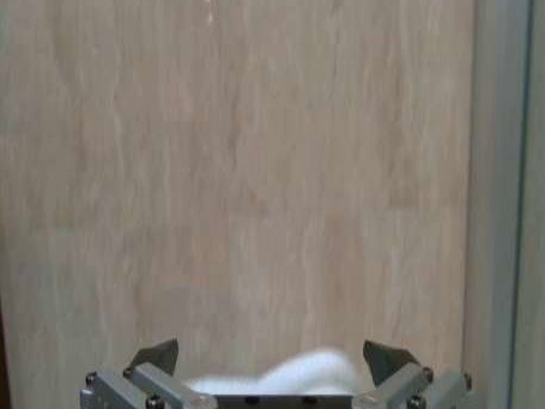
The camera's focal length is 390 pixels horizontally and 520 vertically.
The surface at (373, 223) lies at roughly 42.4 cm from the camera.
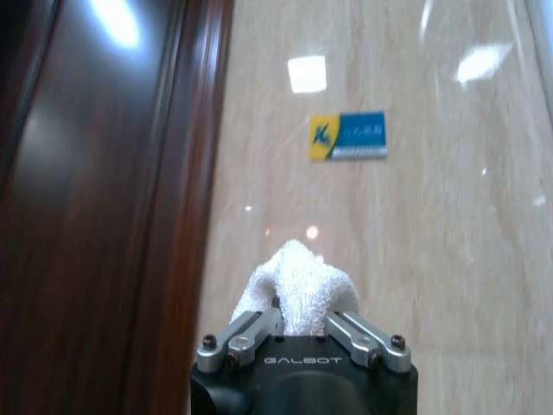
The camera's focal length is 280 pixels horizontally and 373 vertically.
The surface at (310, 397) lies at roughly 10.4 cm from the camera.
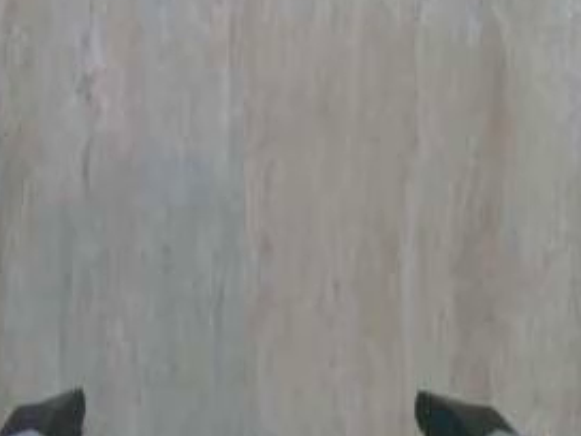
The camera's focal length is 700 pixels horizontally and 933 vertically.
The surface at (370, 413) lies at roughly 49.4 cm from the camera.
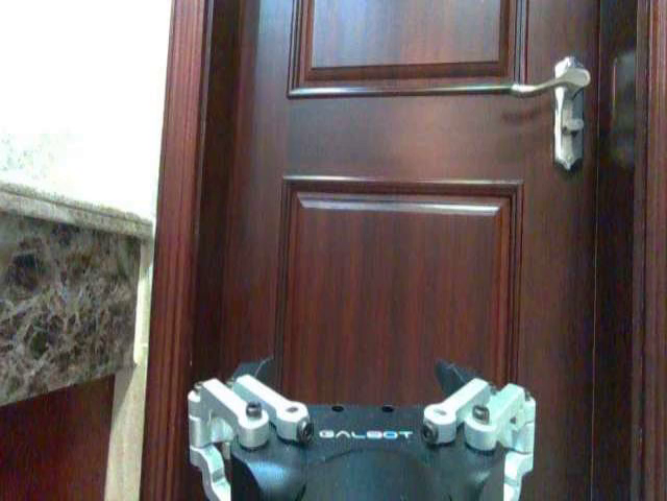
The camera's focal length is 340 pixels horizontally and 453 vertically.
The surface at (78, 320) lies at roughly 49.3 cm from the camera.
